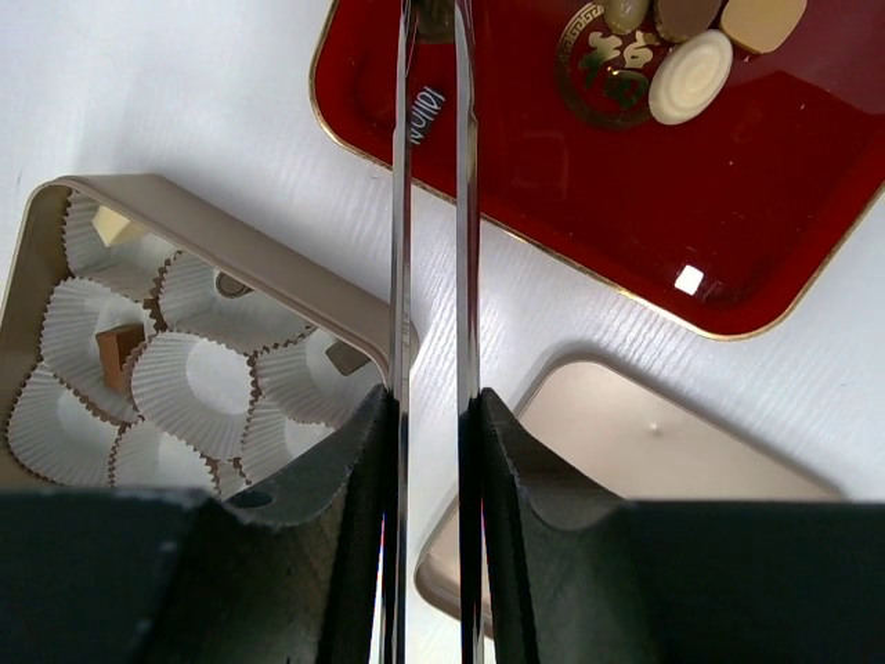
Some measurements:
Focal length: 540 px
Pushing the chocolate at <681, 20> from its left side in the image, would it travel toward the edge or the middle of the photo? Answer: the edge
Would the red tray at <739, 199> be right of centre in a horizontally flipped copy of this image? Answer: no
